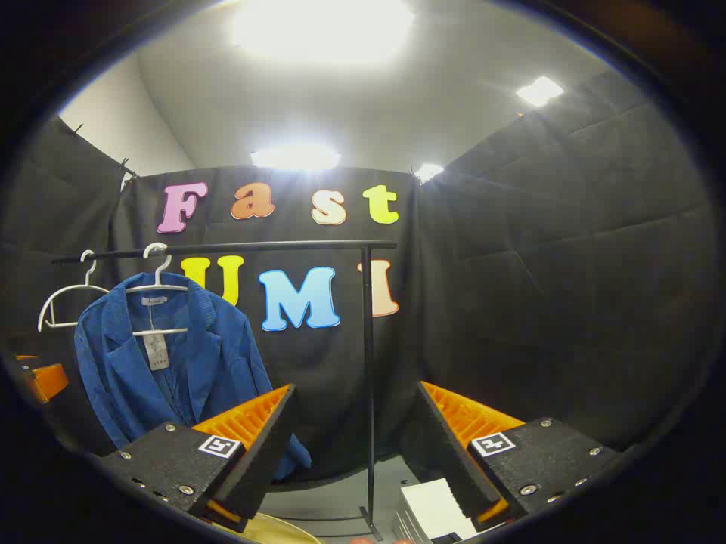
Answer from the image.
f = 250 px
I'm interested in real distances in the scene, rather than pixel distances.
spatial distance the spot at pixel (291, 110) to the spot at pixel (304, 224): 169.7 centimeters
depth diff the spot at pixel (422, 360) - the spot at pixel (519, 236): 47.3 centimeters
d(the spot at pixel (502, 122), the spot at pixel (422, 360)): 280.4 centimeters
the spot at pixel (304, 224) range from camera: 121.0 centimeters
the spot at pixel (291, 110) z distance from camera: 181.9 centimeters
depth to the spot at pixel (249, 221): 113.7 centimeters
